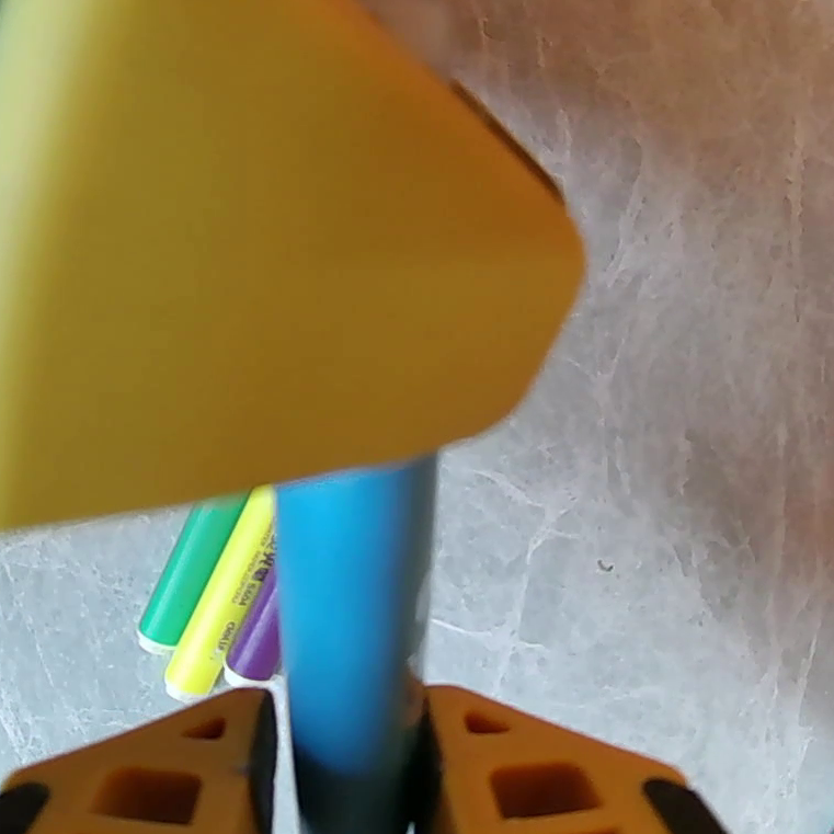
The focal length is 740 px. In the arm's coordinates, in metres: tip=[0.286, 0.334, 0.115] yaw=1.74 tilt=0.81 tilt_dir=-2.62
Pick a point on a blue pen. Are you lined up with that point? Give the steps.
Blue pen: at (357, 530)
Spot straight below the gripper: (340, 693)
Error right in the image ≈ 0.013 m
Error up in the image ≈ 0.023 m
Image right, in the arm's axes = (cos(yaw), sin(yaw)) = (cos(1.74), sin(1.74)) = (-0.168, 0.986)
Image up, in the arm's axes = (-sin(yaw), cos(yaw)) = (-0.986, -0.168)
Move = error right × image right + error up × image up = 0.013 × (-0.168, 0.986) + 0.023 × (-0.986, -0.168) = (-0.025, 0.009) m
New position = tip + move = (0.286, 0.334) + (-0.025, 0.009) = (0.261, 0.343) m
Distance to move = √((-0.025)² + 0.009²) = 0.027 m
Lined up (within 0.02 m)? 0.027 ≥ 0.02, so no
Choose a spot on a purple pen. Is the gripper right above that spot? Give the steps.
Purple pen: at (255, 655)
Spot straight below the gripper: (340, 693)
Error right in the image ≈ -0.061 m
Error up in the image ≈ -0.015 m (measured parallel to the ground, though from here the point appears above the landing spot)
Image right, in the arm's axes = (cos(yaw), sin(yaw)) = (cos(1.74), sin(1.74)) = (-0.168, 0.986)
Image up, in the arm's axes = (-sin(yaw), cos(yaw)) = (-0.986, -0.168)
Move = error right × image right + error up × image up = -0.061 × (-0.168, 0.986) + (-0.015) × (-0.986, -0.168) = (0.025, -0.058) m
New position = tip + move = (0.286, 0.334) + (0.025, -0.058) = (0.311, 0.276) m
Distance to move = √(0.025² + (-0.058)²) = 0.063 m
Lined up (within 0.02 m)? 0.063 ≥ 0.02, so no
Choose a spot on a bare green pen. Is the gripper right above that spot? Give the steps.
Bare green pen: at (197, 550)
Spot straight below the gripper: (340, 693)
Error right in the image ≈ -0.079 m
Error up in the image ≈ 0.017 m
Image right, in the arm's axes = (cos(yaw), sin(yaw)) = (cos(1.74), sin(1.74)) = (-0.168, 0.986)
Image up, in the arm's axes = (-sin(yaw), cos(yaw)) = (-0.986, -0.168)
Move = error right × image right + error up × image up = -0.079 × (-0.168, 0.986) + 0.017 × (-0.986, -0.168) = (-0.003, -0.081) m
New position = tip + move = (0.286, 0.334) + (-0.003, -0.081) = (0.283, 0.253) m
Distance to move = √((-0.003)² + (-0.081)²) = 0.081 m
Lined up (within 0.02 m)? 0.081 ≥ 0.02, so no
